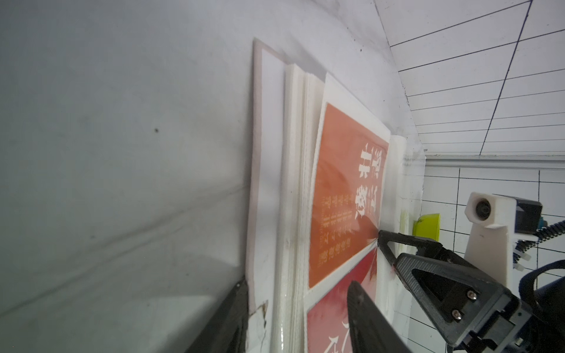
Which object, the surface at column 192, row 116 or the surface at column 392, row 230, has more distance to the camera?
surface at column 392, row 230
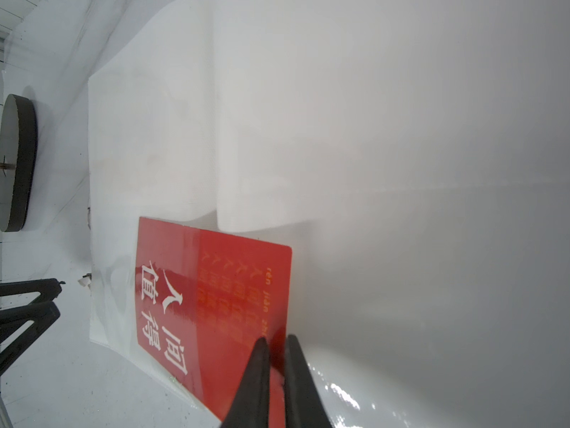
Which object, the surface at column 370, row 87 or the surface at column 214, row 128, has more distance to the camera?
surface at column 214, row 128
